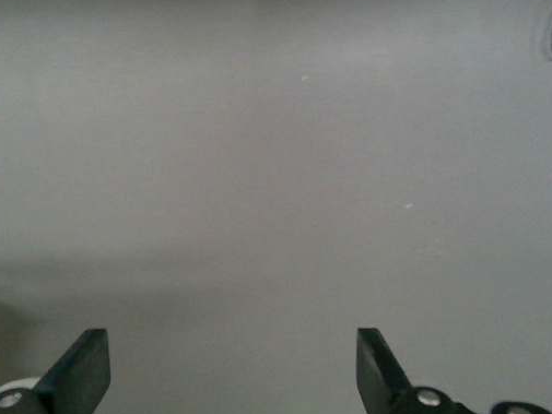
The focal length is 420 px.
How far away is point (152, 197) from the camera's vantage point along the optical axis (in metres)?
0.613

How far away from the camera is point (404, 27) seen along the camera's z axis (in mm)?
566

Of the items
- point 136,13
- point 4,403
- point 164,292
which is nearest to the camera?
point 4,403

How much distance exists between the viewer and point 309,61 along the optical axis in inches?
22.59

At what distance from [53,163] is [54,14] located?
208 mm

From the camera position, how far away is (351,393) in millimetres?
683

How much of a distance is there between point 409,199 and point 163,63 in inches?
15.60

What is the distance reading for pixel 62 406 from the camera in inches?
4.56

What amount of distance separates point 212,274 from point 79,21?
1.337 feet

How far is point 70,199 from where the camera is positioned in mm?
612

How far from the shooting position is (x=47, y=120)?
0.587m

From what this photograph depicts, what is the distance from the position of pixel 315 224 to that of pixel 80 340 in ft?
1.641

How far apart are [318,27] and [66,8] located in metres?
0.348

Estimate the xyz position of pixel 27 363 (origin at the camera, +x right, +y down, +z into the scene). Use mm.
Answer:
(-405, 255, 670)

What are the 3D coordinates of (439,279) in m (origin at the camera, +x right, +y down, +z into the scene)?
(0.242, 0.107, 0.643)

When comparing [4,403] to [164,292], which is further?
[164,292]

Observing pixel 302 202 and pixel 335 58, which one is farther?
pixel 302 202

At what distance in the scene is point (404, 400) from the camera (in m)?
0.107

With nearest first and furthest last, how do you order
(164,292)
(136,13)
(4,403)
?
1. (4,403)
2. (136,13)
3. (164,292)

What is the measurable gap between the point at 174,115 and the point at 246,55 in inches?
5.14

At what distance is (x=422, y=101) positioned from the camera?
1.925ft

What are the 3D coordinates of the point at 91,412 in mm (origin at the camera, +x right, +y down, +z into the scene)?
(-60, 67, 135)

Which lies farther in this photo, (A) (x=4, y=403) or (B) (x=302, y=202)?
(B) (x=302, y=202)
